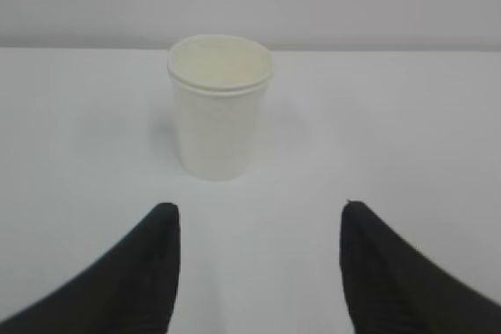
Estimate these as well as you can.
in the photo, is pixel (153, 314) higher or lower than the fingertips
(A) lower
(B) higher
(A)

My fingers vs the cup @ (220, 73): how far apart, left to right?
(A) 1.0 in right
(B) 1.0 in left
(B)

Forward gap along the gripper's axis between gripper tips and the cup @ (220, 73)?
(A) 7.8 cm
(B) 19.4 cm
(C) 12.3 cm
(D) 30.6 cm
(B)

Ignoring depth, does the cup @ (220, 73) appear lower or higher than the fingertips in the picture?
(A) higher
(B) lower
(A)

